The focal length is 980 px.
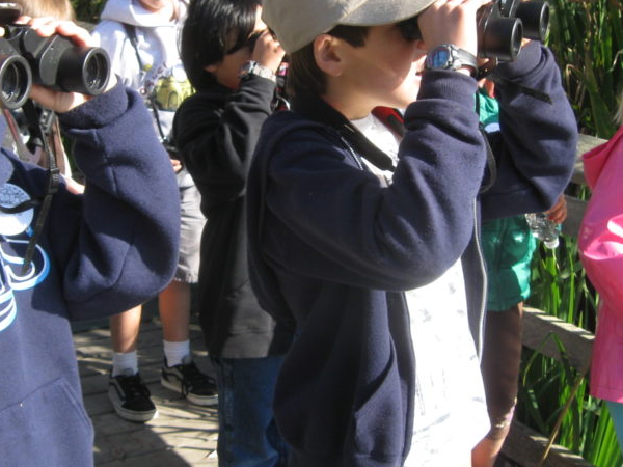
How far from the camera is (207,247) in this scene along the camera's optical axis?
292 cm

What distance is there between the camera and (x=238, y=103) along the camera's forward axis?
8.88 feet

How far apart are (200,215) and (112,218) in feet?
6.95

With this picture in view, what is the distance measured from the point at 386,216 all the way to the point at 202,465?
212 centimetres

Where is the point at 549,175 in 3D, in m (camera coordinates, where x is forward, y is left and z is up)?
(2.08, -0.50, 0.12)

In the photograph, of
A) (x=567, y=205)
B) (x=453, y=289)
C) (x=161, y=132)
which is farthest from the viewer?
(x=161, y=132)

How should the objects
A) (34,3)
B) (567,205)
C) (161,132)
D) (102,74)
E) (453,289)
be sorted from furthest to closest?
1. (161,132)
2. (567,205)
3. (34,3)
4. (453,289)
5. (102,74)

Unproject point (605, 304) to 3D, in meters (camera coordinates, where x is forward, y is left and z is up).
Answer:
(2.49, -0.73, -0.17)

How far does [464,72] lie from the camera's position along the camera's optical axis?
1627 mm

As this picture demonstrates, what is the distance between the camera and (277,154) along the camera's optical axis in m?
1.77

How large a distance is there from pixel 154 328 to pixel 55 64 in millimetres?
3307

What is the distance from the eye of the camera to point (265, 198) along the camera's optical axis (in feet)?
5.87

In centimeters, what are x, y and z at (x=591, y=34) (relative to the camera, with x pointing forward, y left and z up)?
(372, -106, 75)

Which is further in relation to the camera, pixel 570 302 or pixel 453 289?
pixel 570 302

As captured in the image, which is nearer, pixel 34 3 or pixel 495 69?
pixel 495 69

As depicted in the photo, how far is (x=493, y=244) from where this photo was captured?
296 cm

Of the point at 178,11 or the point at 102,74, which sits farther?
the point at 178,11

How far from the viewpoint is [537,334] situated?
333 centimetres

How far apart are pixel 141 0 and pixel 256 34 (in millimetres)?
1359

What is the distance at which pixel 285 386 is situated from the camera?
73.0 inches

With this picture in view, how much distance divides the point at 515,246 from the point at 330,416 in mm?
1333

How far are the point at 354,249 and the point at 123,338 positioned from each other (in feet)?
7.47

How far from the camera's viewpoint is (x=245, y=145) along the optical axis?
269cm
